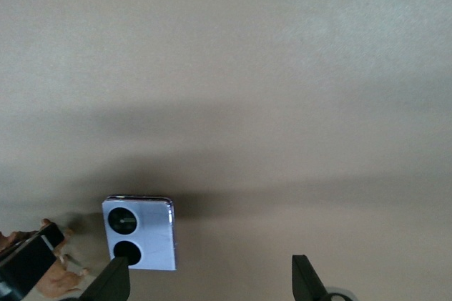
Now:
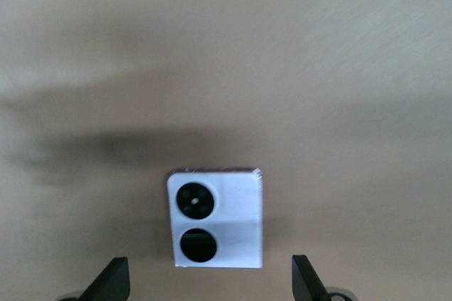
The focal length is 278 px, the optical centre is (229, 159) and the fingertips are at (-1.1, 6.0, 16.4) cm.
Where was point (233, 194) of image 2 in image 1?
[150, 217]
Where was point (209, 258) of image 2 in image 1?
[136, 262]
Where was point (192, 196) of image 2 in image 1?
[120, 217]
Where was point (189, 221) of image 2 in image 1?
[119, 236]
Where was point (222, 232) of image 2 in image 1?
[144, 243]
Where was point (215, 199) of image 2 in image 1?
[137, 220]
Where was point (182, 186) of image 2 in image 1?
[112, 210]
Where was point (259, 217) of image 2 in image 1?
[171, 234]
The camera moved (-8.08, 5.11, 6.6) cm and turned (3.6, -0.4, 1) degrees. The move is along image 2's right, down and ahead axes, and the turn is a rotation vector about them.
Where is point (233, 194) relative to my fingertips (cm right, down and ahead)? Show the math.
Same point in image 1: (150, 217)
Lens distortion: small
Corrected for the turn = (150, 217) rotated by (-3.6, 0.4, -1) degrees = (152, 237)
Disparity in x = 152 - 233 = -81 px
Pixels from centre = 152 - 229 = -77 px
Depth = (focal length * move right - pixels from centre * move ahead) / disparity = (278 * (-8.08) - (-77) * 6.6) / (-81) = (-2246.24 - (-508.2)) / (-81) = -1738.04 / (-81) = 21.5 cm
Right of the camera = (x - centre x) * depth / focal length = (233 - 229) * 21.5 / 278 = 0.3 cm
Down from the camera = (y - centre y) * depth / focal length = (194 - 159) * 21.5 / 278 = 2.7 cm
Offset = (right, down, depth) - fingertips = (0.3, 2.7, 21.5) - (-1.1, 6.0, 16.4) = (1.4, -3.3, 5.1) cm
If I closed now, would that point be between the fingertips? no
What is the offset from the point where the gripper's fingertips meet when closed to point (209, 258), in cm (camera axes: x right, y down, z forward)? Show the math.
Same point in image 1: (136, 262)
Lens distortion: small
Corrected for the turn = (136, 262) rotated by (-3.6, 0.4, -1) degrees = (138, 284)
Disparity in x = 138 - 209 = -71 px
Pixels from centre = 138 - 229 = -91 px
Depth = (focal length * move right - pixels from centre * move ahead) / disparity = (278 * (-8.08) - (-91) * 6.6) / (-71) = (-2246.24 - (-600.6)) / (-71) = -1645.64 / (-71) = 23.2 cm
Right of the camera = (x - centre x) * depth / focal length = (209 - 229) * 23.2 / 278 = -1.7 cm
Down from the camera = (y - centre y) * depth / focal length = (258 - 159) * 23.2 / 278 = 8.3 cm
Offset = (right, down, depth) - fingertips = (-1.7, 8.3, 23.2) - (-1.1, 6.0, 16.4) = (-0.6, 2.3, 6.8) cm
If I closed now, would that point be between the fingertips? no
